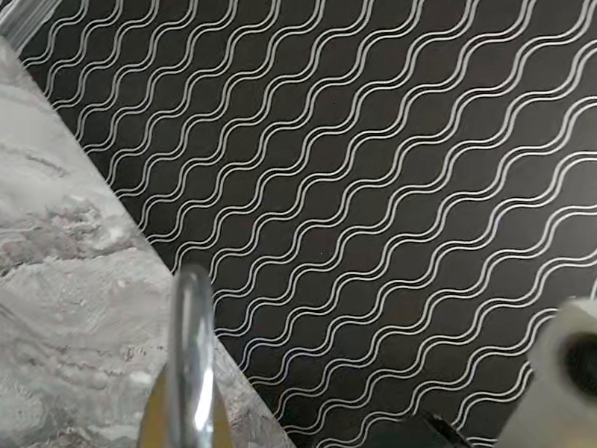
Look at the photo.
* **estimated depth of point x=557, y=345:** 7.6 in.
* **direct distance point x=557, y=345–point x=526, y=439:** 1.5 in.
* **proximity winner point x=139, y=149 vs point x=526, y=439:** Point x=526, y=439.
* **point x=489, y=352 observed depth:** 27.0 in.
* **point x=385, y=184 depth value:** 26.6 in.
* **point x=493, y=335 depth from viewpoint:** 26.9 in.
* **distance point x=536, y=166 to point x=489, y=352:** 8.5 in.
